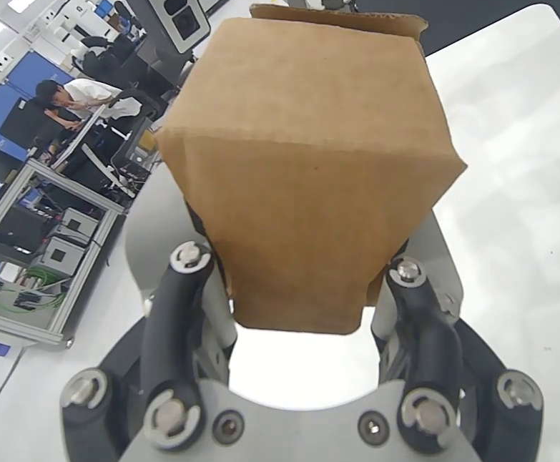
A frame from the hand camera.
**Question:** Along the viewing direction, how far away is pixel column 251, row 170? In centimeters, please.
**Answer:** 7.9 cm.

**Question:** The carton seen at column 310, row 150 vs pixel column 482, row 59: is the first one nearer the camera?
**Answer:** Yes.

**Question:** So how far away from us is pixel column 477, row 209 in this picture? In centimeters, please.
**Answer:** 39.8 cm.

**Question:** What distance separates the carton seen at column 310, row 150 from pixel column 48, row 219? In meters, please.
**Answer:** 3.897 m.

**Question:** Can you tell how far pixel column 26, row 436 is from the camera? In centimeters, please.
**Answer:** 254.5 cm.

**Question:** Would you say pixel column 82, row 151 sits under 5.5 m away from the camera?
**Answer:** Yes.

